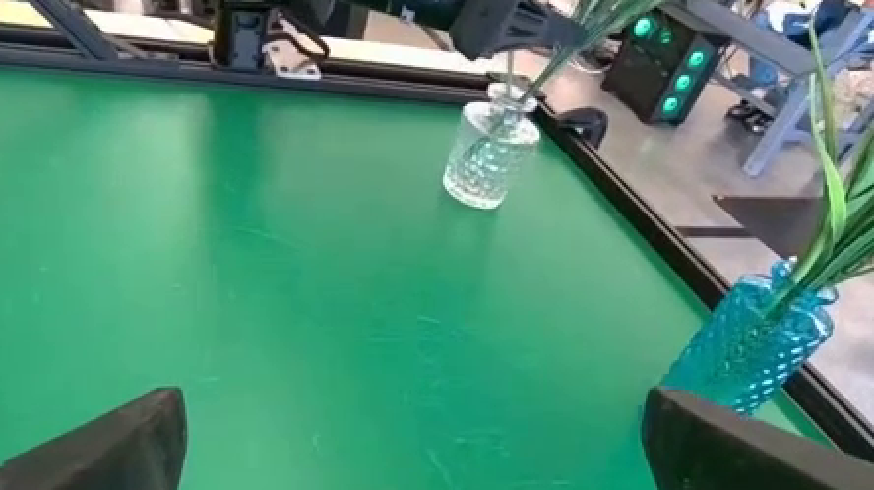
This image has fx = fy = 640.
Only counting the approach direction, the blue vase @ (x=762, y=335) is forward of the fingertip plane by 23.5 centimetres.
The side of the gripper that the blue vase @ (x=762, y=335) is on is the right.
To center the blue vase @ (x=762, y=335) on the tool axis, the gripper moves 21.9 centimetres right and 8.1 centimetres down.
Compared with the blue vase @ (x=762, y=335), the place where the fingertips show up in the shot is lower.
